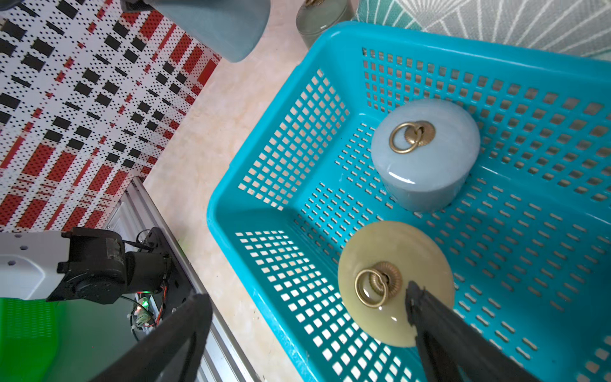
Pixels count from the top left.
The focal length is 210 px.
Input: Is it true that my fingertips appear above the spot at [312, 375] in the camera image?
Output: yes
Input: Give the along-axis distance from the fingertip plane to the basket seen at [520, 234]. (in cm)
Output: 9.9
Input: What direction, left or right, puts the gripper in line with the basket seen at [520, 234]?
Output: right
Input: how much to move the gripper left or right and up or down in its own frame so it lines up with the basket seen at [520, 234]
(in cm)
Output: right by 19.8, then down by 3.6
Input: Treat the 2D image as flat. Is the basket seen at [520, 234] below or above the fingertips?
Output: above
